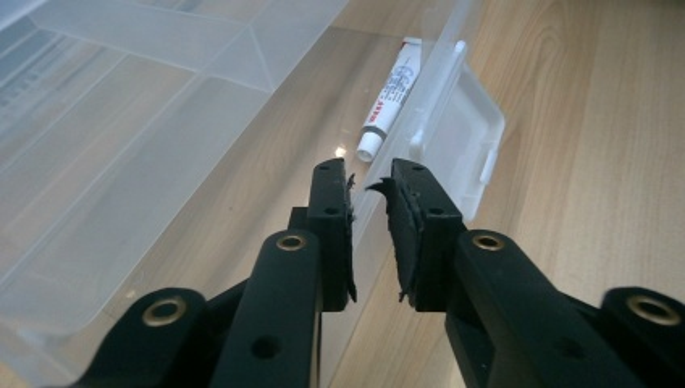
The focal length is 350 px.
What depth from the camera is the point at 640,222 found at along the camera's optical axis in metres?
0.20

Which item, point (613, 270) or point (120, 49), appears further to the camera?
point (120, 49)

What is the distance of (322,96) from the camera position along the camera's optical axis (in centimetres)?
29.6

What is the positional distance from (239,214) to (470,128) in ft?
0.53

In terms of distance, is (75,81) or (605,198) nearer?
(605,198)

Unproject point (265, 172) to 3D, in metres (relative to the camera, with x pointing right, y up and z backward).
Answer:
(-0.058, 0.017, -0.264)

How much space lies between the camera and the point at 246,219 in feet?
0.81

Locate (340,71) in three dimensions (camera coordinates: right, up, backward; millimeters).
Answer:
(-2, 108, -309)

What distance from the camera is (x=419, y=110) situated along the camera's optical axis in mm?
144

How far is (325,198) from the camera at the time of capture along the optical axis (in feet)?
0.28

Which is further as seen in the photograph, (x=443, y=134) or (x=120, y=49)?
(x=120, y=49)

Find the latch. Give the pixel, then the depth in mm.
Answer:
[477, 134], 180 mm

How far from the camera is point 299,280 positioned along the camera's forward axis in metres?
0.06

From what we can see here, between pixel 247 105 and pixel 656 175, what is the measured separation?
0.30 metres

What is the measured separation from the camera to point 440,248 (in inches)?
3.15

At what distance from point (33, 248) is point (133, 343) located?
0.29m

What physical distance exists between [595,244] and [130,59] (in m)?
0.44

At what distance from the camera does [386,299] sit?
20.3 cm
